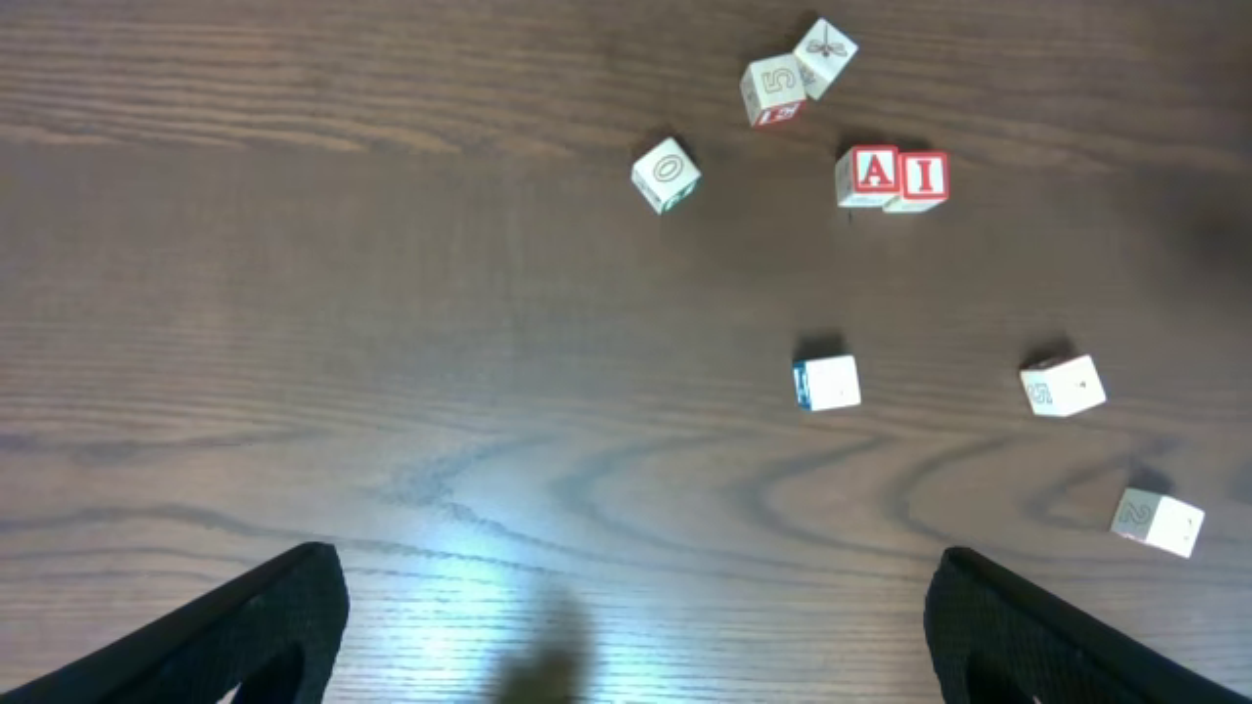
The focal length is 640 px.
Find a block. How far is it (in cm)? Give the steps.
Position in the image: (662, 173)
Edges: (642, 193), (688, 158)
Size in the image = √((688 - 642)² + (193 - 158)²) = 58 px
True size ≈ 3.5 cm
Distance from the camera = focal length × true size / size in the image = 640 × 3.5 / 58 = 38.6 cm
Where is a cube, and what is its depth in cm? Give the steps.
Position in the image: (771, 87)
Edges: (745, 97), (801, 83)
Size in the image = √((801 - 745)² + (97 - 83)²) = 58 px
True size ≈ 3.5 cm
Distance from the camera = focal length × true size / size in the image = 640 × 3.5 / 58 = 38.6 cm
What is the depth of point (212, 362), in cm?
40.0
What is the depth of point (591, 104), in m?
0.41
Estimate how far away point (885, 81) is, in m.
0.42
